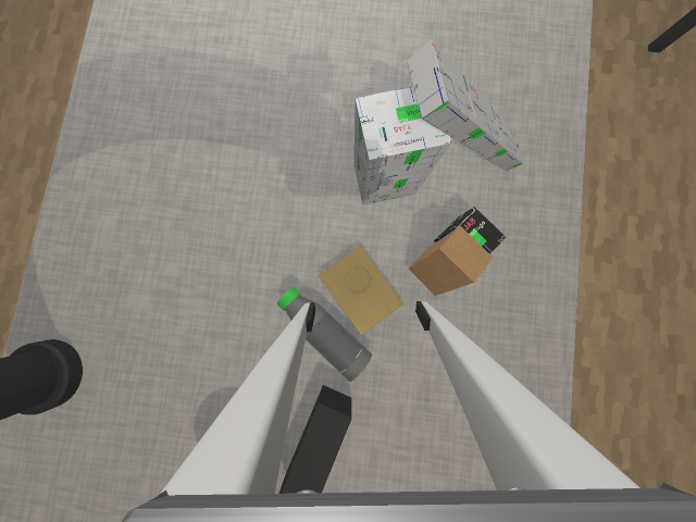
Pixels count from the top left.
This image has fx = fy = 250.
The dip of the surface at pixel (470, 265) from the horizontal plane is 18 degrees.
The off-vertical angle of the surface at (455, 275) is 18 degrees.
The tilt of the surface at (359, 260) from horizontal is 0 degrees.
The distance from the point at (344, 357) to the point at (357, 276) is 4.0 inches.
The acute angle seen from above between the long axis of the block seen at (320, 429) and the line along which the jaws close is 66 degrees.
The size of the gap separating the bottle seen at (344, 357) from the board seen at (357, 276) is 0.3 inches.
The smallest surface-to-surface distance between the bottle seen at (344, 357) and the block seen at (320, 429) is 1.0 inches.
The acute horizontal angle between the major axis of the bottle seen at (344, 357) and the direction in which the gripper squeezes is 43 degrees.
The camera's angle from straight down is 5 degrees.
